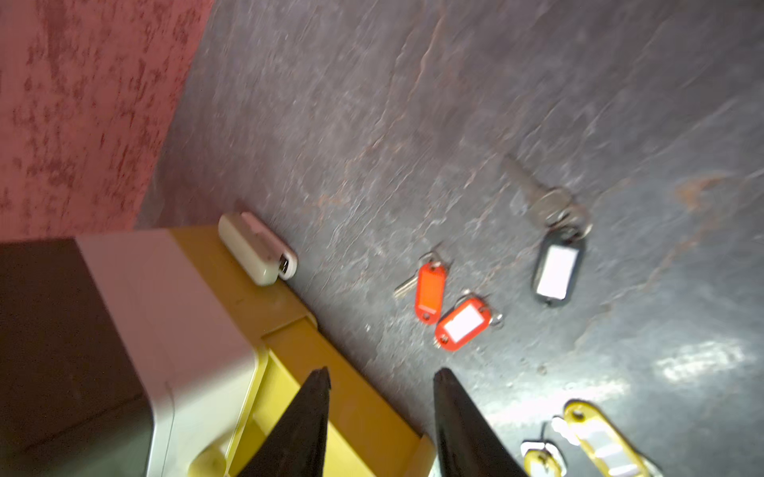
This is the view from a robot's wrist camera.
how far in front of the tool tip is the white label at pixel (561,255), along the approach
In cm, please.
Something like 8.0 cm.
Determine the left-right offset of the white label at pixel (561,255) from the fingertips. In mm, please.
Best guess: 112 mm to the right.
